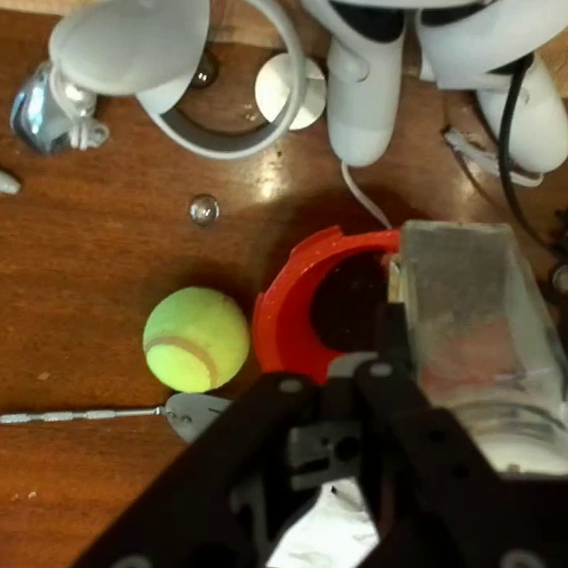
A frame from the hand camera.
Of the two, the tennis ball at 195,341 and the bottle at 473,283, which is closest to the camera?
The bottle.
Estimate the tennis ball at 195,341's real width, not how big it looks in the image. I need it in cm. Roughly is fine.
6 cm.
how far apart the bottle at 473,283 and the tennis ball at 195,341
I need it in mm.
214 mm.
